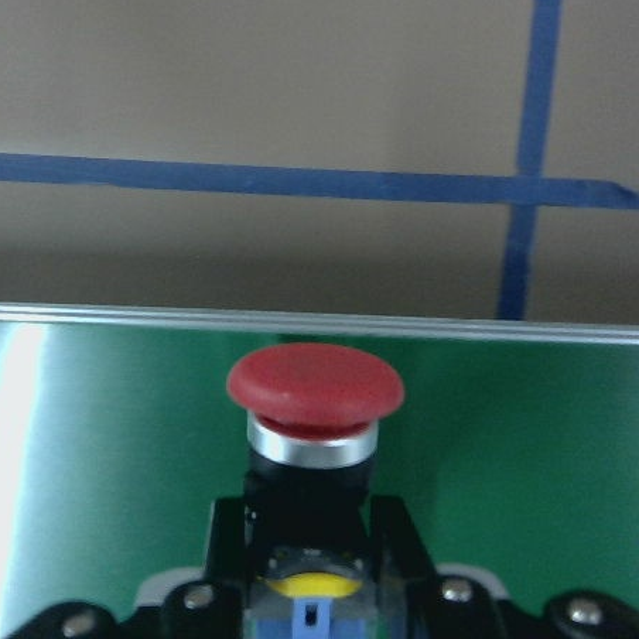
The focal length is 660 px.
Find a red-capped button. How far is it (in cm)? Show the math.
Pixel: (310, 390)
Edge pixels: (228, 390), (403, 390)
Size in the image = 403 - 228 = 175 px
True size ≈ 4.0 cm
Depth = focal length · true size / size in the image = 660 · 4.0 / 175 = 15.1 cm
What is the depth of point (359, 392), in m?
0.142
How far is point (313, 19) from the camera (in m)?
0.234
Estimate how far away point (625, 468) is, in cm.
18.1
